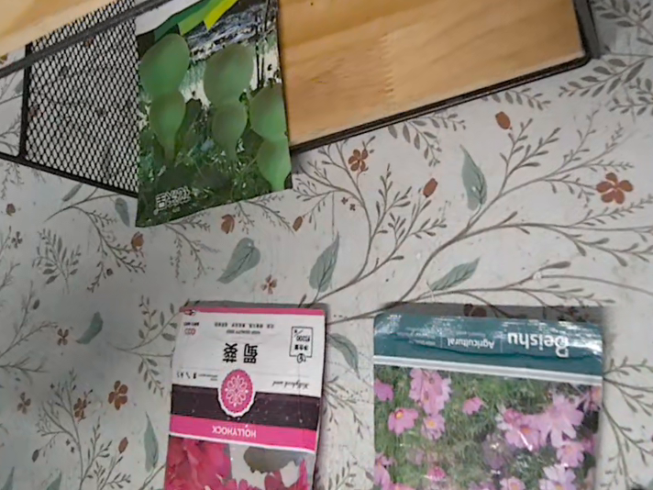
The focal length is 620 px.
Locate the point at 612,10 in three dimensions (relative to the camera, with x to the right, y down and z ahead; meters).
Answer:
(0.142, -0.109, 0.286)

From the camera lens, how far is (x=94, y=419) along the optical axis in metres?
0.439

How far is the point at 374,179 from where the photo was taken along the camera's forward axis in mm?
348

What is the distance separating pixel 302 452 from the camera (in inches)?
13.82

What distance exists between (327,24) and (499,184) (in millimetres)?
138

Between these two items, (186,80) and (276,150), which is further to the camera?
(186,80)

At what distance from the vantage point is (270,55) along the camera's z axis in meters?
0.375

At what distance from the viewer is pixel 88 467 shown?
1.432ft

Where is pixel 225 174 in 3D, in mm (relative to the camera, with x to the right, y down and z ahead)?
(-60, -41, 381)

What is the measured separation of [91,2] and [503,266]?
0.211 m

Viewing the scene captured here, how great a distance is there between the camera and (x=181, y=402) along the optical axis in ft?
1.295

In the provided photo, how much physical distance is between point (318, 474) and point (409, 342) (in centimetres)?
8.8

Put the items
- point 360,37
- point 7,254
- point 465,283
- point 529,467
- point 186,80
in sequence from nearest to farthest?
point 529,467 → point 465,283 → point 360,37 → point 186,80 → point 7,254

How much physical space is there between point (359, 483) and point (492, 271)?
126mm

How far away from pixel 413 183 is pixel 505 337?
92mm

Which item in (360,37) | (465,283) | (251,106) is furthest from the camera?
(251,106)

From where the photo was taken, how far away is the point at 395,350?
0.323m

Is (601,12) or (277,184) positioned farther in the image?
(277,184)

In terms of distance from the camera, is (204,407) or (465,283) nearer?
(465,283)

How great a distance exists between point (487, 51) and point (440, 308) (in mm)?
126

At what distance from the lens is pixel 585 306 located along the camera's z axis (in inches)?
11.06

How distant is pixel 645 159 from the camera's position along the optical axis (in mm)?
271

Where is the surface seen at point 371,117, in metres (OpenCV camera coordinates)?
(0.027, -0.067, 0.341)
